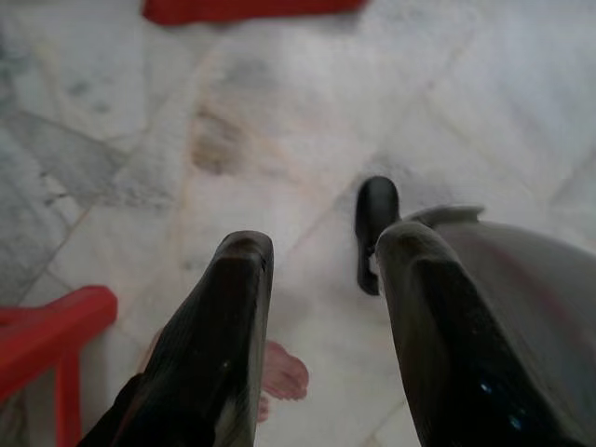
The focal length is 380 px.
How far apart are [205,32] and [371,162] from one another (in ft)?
1.127

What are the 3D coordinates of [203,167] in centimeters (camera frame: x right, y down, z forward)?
(-16.2, -9.1, 62.6)

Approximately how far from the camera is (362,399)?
0.645m

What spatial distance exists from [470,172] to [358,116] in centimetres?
20.4

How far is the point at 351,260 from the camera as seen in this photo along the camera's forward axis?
623 mm

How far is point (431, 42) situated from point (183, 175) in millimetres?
456

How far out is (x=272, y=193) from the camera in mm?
622

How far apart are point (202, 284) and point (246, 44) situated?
0.618m

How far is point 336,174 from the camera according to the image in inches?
24.15

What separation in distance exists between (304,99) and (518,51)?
34.5cm

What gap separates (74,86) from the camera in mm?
621

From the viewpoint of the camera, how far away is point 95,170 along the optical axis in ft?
2.076

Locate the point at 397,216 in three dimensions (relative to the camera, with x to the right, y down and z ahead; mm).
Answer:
(152, -8, 588)

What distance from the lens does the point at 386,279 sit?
96 mm

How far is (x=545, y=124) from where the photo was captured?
1.947ft

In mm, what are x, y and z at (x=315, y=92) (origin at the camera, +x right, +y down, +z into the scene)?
(24, -209, 606)

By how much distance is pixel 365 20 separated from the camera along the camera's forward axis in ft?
1.950

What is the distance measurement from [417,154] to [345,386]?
41.1 centimetres
